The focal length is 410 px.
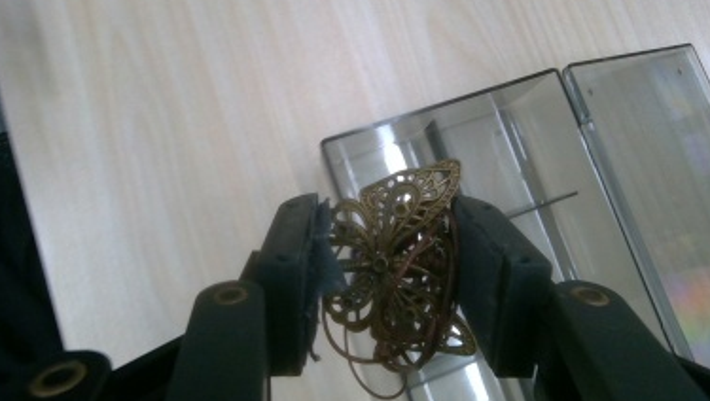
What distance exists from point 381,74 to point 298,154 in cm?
6.8

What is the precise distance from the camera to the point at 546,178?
24.2cm

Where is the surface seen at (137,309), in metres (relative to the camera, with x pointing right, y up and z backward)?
(-0.113, -0.057, -0.210)

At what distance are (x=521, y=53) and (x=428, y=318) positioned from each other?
0.212 m

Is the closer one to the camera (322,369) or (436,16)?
(322,369)

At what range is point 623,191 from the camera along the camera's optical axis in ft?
0.806

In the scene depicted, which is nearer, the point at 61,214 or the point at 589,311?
the point at 589,311

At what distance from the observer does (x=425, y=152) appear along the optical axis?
0.236m

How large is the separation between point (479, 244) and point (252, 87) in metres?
0.184

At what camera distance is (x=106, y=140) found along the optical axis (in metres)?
0.219

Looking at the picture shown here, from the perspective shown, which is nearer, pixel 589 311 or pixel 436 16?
pixel 589 311

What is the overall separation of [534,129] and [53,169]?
270 mm

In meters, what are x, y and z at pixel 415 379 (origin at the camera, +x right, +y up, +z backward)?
(0.032, -0.095, -0.220)

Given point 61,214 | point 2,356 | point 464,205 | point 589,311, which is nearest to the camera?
point 589,311

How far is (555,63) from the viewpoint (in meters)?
0.253

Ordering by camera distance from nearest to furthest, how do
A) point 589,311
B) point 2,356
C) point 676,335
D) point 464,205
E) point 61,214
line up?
1. point 589,311
2. point 464,205
3. point 61,214
4. point 676,335
5. point 2,356

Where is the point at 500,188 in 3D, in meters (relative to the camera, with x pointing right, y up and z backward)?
(0.084, 0.007, -0.239)

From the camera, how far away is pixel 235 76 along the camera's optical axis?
0.756ft

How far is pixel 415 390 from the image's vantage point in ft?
0.719

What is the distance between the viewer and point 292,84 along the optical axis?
23.3 centimetres

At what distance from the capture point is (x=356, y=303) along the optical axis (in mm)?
100

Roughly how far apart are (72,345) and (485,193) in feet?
0.767

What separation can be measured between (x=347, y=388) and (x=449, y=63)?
0.193 meters
